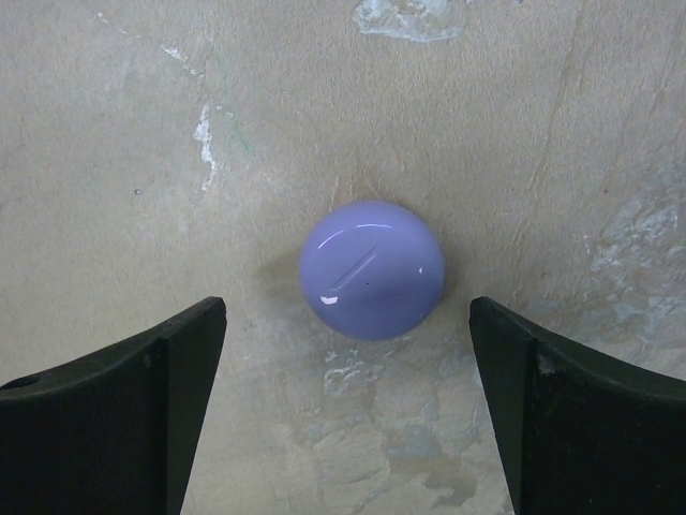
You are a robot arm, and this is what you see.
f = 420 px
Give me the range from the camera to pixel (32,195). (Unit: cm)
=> I'd say 16.9 centimetres.
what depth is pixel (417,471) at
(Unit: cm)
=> Roughly 18.3 centimetres from the viewpoint.
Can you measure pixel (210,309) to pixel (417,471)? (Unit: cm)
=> Approximately 11.7 centimetres.
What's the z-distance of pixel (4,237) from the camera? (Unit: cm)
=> It's 17.7 centimetres away.
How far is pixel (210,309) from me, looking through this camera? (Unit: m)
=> 0.134 metres, roughly.
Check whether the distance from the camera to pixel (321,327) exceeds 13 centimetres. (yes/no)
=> Yes
